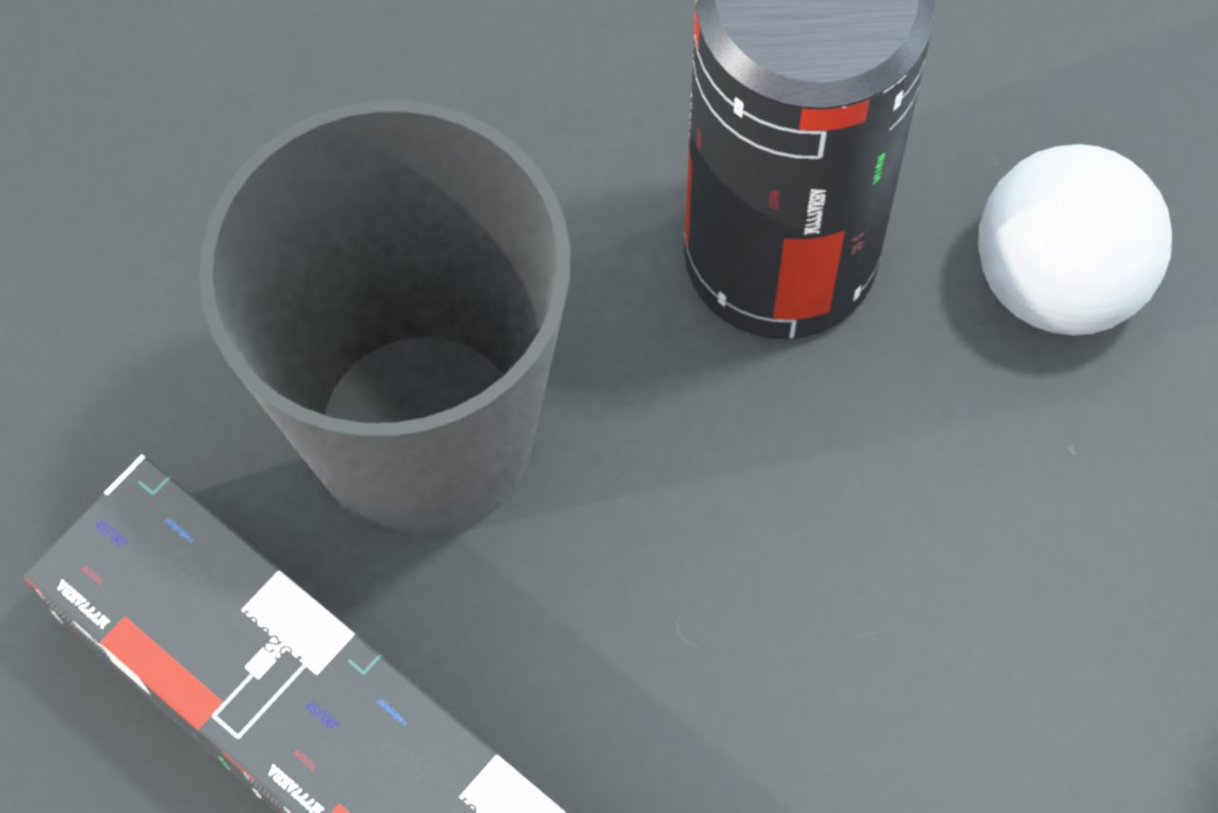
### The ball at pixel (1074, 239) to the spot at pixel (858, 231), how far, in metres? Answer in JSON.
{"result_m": 0.057}

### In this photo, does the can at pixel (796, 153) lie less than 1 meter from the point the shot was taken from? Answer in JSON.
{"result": true}

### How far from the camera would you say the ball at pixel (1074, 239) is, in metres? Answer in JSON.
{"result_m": 0.593}

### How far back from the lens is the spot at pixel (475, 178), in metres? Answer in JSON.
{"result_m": 0.557}

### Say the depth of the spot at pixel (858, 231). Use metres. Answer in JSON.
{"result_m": 0.581}

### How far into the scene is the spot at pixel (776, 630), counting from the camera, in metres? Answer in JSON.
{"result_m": 0.604}

